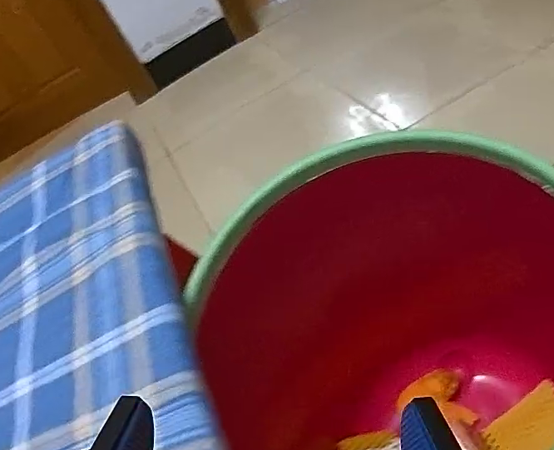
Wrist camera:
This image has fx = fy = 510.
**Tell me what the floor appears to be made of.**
The floor appears to be made of glossy ceramic tiles.

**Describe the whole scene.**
A round red container with a green rim stands on a shiny beige tiled floor, with some orange and yellowish items at the bottom of it. To its left is a surface covered with blue and white plaid fabric, and brown wood and a bit of white wall are visible in the background. Two dark gripper tips poke in at the bottom edge.

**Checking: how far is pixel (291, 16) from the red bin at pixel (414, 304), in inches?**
Around 69.4 in.

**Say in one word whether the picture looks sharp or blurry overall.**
Blurry

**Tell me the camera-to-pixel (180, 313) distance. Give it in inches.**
Around 10.5 in.

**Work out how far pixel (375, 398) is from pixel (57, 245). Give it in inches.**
Around 11.6 in.

